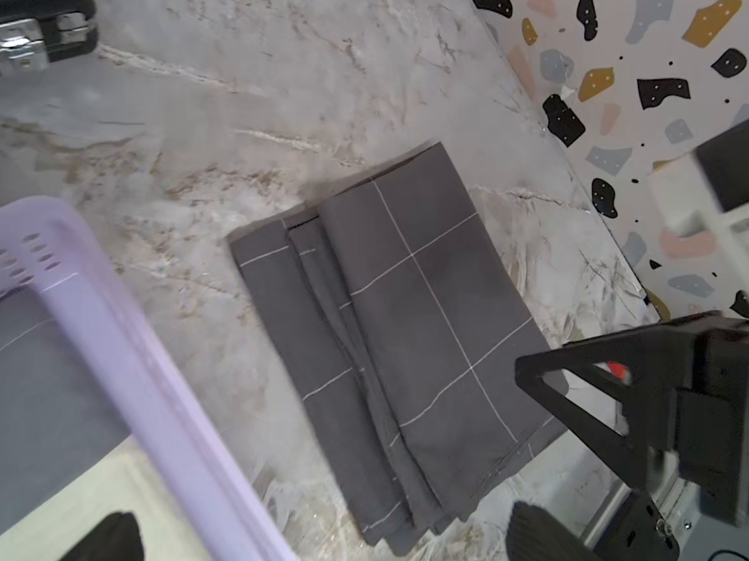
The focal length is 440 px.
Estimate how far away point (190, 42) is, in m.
0.33
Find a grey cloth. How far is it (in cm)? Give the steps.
Position in the image: (395, 317)
Endpoints: (340, 194), (481, 497)
Span in pixels = √((481 − 340)² + (497 − 194)²) = 334 px
Physical span ≈ 24.1 cm
Depth = focal length × physical span / span in pixels = 440 × 24.1 / 334 = 31.7 cm
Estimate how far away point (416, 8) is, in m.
0.41
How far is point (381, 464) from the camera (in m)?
0.32
